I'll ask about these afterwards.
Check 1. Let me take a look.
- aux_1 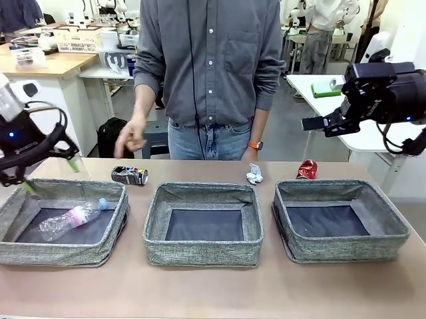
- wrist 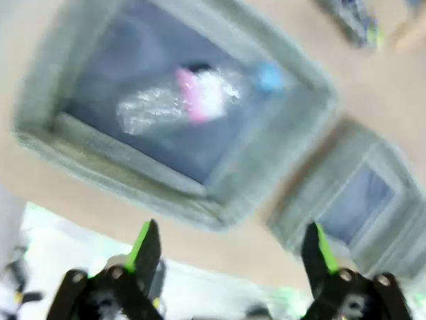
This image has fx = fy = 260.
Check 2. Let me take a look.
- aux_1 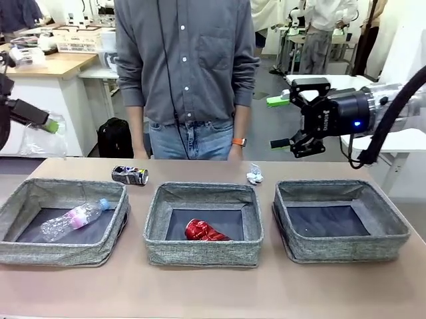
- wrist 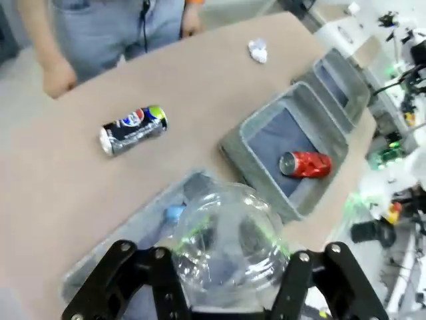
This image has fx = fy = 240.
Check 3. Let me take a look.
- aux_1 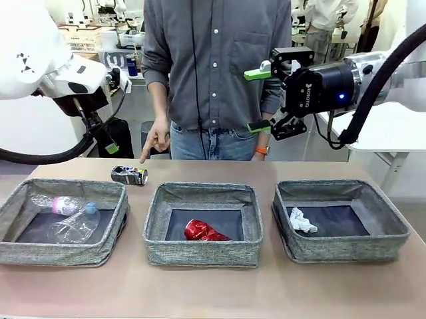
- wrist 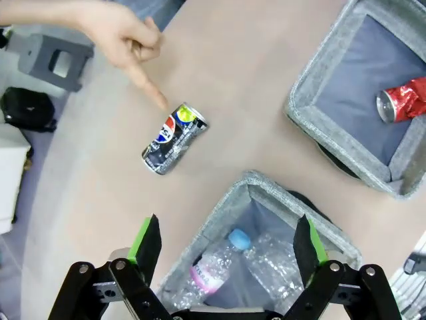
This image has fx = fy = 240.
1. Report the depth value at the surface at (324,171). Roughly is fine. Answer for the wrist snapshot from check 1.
15 inches
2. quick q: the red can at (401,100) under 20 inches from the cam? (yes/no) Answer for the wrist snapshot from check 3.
Yes
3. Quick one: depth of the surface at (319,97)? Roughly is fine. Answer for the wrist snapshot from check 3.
14 inches
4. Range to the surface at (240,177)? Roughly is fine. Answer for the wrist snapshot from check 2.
22 inches
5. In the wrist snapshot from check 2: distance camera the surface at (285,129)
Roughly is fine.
25 inches
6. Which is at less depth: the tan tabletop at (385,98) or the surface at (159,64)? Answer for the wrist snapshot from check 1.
The surface at (159,64)
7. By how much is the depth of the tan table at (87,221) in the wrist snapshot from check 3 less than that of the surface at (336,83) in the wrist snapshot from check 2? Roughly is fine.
14 inches
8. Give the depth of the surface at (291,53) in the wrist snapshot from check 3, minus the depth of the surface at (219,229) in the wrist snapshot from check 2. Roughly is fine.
10 inches
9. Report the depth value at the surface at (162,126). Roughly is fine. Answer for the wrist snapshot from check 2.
18 inches
